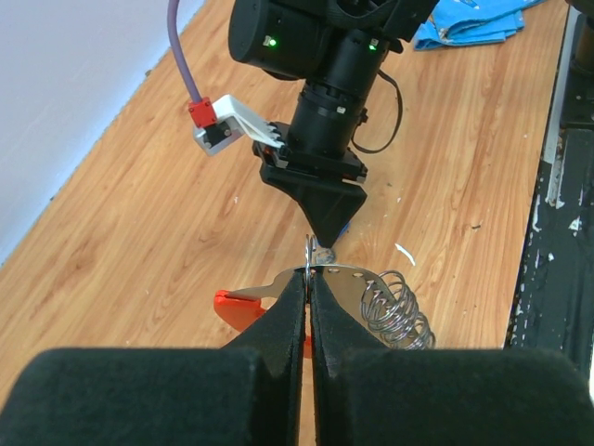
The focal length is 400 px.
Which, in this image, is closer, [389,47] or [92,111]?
[389,47]

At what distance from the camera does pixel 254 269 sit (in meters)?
0.48

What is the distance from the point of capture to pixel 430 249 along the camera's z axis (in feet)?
1.38

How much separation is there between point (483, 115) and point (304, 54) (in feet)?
0.98

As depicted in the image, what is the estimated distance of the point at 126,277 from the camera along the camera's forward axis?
541 millimetres

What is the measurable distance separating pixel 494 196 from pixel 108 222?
534 millimetres

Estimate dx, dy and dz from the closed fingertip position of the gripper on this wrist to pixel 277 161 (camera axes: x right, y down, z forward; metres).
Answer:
(-0.020, -0.072, 0.189)

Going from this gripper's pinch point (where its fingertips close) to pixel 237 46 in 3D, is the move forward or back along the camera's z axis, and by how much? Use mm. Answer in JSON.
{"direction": "forward", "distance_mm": 151}

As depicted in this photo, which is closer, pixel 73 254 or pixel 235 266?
pixel 235 266

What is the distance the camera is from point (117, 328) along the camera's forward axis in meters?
0.50

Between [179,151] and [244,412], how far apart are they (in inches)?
25.71

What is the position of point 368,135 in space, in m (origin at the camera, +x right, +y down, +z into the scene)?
(0.095, -0.117, 0.535)

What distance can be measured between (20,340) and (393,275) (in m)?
0.50

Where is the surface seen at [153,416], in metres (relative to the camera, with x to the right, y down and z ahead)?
(-0.011, 0.015, 0.031)

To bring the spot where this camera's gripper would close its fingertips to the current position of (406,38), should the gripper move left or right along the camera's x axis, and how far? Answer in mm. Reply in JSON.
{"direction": "right", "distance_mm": 80}

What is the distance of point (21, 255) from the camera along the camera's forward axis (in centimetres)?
63.8

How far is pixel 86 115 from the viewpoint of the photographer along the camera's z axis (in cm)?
73.9

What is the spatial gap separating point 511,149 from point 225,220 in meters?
0.36

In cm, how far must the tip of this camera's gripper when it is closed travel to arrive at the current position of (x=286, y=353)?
7.4

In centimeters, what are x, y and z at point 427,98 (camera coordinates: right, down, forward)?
(17.7, -16.9, 53.7)

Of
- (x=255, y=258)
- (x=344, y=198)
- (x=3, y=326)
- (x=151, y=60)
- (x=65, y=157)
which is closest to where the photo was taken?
(x=344, y=198)

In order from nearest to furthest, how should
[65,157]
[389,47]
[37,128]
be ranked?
[389,47], [37,128], [65,157]

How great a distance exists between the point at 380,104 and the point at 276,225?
227 millimetres

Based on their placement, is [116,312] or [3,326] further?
[3,326]

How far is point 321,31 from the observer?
0.29 metres

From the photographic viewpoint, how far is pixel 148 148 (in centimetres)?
67.7

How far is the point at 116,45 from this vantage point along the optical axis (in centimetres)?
76.6
